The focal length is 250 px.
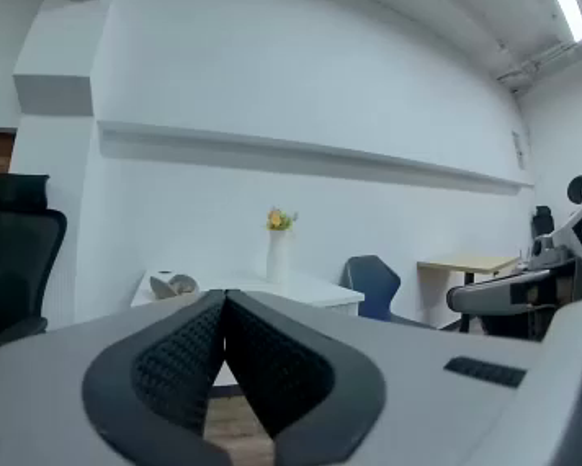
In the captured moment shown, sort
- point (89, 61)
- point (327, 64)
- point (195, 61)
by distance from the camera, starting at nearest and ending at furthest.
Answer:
1. point (89, 61)
2. point (195, 61)
3. point (327, 64)

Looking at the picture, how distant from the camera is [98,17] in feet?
2.160

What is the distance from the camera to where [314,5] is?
1468 millimetres

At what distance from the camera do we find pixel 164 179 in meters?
1.183

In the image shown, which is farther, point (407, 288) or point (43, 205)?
point (407, 288)

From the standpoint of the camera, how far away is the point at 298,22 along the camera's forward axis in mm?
1390

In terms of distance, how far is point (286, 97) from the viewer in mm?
1335

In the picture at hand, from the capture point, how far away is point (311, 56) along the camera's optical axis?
4.675 feet

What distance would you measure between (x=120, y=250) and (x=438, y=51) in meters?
3.507

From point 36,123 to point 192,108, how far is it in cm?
82.8

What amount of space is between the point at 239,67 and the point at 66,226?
1.244 m

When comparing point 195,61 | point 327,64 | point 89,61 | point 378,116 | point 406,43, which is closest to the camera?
point 89,61

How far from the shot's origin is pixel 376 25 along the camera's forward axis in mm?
1775

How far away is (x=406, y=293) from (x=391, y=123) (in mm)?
1292

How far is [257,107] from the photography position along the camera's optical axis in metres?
1.248

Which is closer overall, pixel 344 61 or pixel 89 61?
pixel 89 61

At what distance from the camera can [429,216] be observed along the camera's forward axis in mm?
2152

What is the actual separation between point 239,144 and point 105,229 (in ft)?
2.972

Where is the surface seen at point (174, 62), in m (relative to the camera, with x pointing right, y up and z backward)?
(-0.604, 0.916, -1.016)

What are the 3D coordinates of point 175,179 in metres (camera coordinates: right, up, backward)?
(-0.618, 0.277, -1.212)

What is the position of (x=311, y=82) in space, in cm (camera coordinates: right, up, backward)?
(17.5, 94.2, -141.6)

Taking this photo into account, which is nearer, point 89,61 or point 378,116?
point 89,61

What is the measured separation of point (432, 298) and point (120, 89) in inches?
108.85
